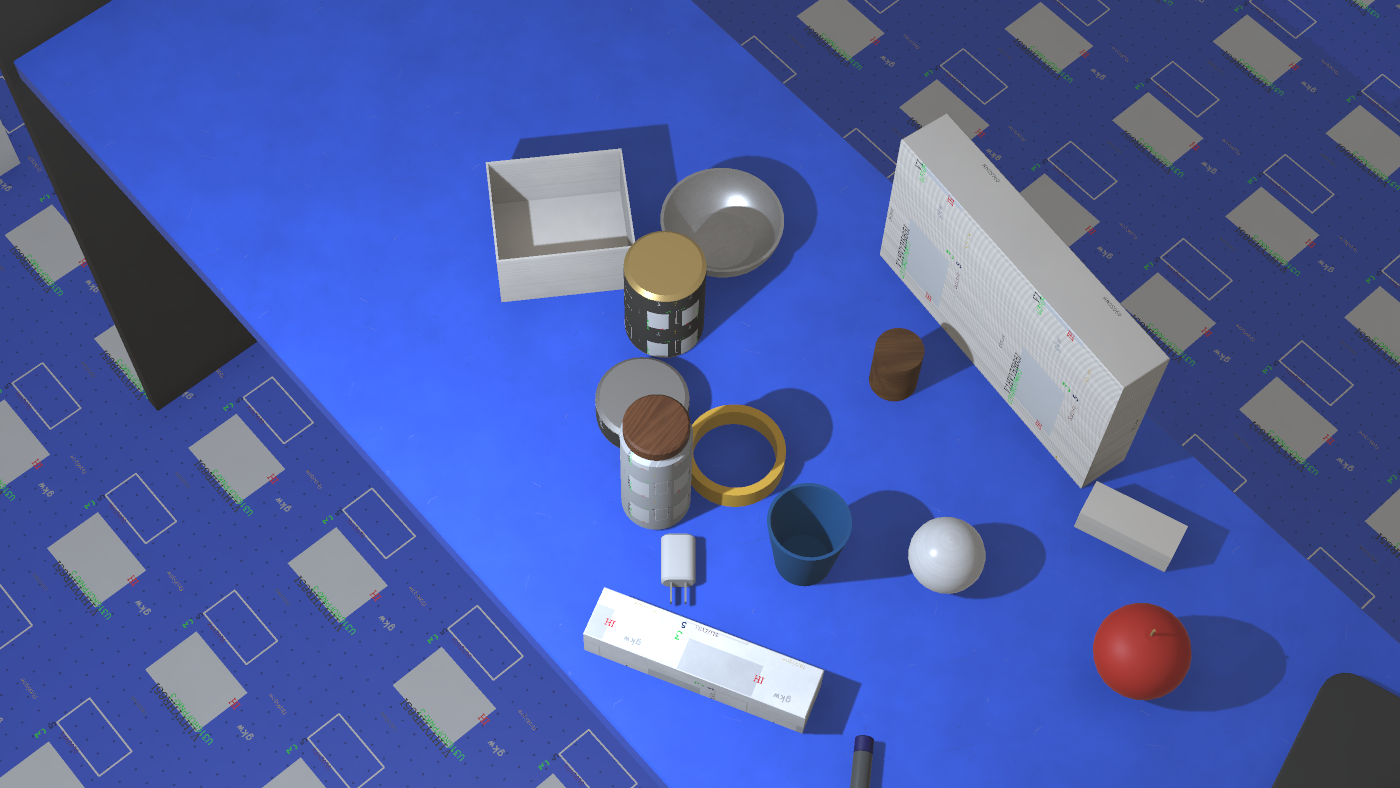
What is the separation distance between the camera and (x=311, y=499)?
8.788 ft

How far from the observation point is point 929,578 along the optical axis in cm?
179.6

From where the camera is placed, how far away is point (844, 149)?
80.97 inches

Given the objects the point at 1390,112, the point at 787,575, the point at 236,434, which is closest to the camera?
the point at 787,575

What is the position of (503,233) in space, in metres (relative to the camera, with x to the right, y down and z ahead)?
(-0.188, -0.153, 1.998)

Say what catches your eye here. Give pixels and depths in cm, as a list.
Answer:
- cup (807, 532): 185.2 cm
- cylinder (896, 364): 187.7 cm

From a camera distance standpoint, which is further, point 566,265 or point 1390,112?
point 1390,112

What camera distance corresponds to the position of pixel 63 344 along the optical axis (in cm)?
277.7

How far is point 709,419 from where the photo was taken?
188.6cm

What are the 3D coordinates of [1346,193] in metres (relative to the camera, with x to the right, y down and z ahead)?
(0.908, -0.282, 2.937)

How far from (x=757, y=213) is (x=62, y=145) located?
77.3 cm

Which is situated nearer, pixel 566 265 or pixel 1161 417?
pixel 566 265

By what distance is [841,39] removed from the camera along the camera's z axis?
9.987ft

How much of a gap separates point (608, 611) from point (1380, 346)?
1462mm

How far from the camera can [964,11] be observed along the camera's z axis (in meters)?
3.073

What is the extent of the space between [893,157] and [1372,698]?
4.388ft

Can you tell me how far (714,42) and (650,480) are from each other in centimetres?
55.6

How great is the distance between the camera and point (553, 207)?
2.014 m
